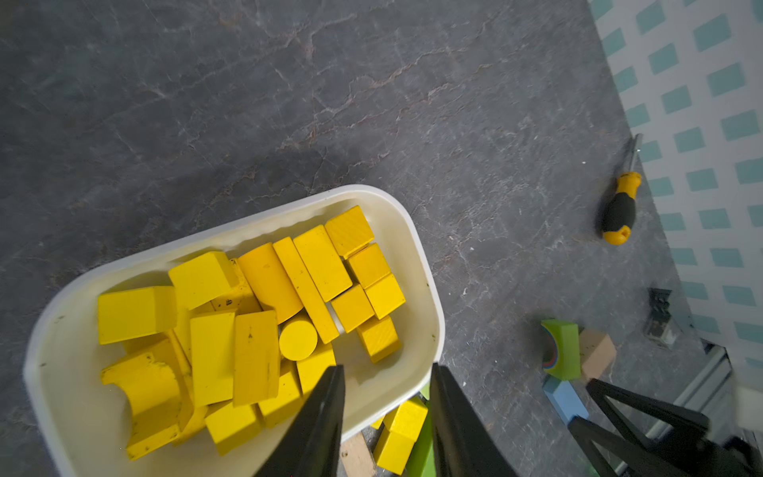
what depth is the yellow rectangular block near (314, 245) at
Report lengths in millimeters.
227 mm.
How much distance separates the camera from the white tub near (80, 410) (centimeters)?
15.9 cm.
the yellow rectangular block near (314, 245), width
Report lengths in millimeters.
28 mm.
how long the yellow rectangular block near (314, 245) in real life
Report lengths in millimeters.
57 mm.
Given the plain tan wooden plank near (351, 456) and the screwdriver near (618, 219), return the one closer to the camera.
The plain tan wooden plank.
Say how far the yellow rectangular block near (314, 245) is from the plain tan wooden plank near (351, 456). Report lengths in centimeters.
18.2 cm.
